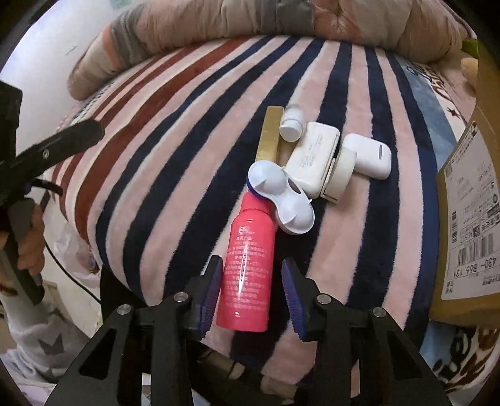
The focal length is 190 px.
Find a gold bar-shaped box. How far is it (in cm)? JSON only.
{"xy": [269, 134], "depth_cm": 17.2}
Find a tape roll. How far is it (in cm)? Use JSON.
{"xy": [342, 169], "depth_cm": 11.9}
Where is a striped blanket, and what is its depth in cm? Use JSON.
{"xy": [150, 175], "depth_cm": 19.6}
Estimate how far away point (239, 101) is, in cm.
22.5
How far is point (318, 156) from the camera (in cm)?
15.2
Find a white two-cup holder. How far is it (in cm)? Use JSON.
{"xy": [281, 197], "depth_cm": 13.0}
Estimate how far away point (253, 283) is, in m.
0.106
